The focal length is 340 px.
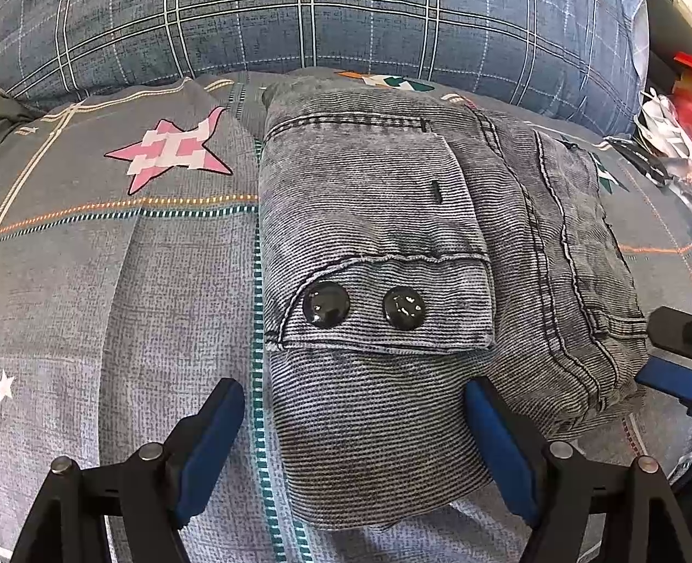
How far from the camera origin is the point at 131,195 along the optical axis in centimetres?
17.6

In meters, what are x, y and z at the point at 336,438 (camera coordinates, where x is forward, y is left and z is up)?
(0.092, 0.003, -0.046)

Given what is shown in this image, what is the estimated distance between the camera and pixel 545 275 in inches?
5.27

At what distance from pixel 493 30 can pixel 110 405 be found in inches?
21.39

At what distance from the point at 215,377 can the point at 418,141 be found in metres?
0.138

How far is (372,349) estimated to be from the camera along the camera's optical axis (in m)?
0.100

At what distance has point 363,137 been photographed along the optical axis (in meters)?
0.146

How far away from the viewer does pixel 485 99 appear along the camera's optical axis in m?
0.375

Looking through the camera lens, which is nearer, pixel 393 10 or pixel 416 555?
pixel 416 555

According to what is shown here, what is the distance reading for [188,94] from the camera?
10.29 inches

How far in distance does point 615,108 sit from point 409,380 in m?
0.695

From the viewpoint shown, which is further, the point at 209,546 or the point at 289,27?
the point at 289,27

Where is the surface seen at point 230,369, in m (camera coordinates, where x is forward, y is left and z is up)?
(0.132, 0.048, -0.036)

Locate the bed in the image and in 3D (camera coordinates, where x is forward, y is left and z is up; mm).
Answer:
(77, 301), at (133, 137, -9)

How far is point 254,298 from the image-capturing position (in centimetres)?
15.0

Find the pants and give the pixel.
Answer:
[407,273]

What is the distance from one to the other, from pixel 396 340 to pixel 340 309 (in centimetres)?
2.0

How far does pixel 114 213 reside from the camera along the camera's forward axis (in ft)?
0.547
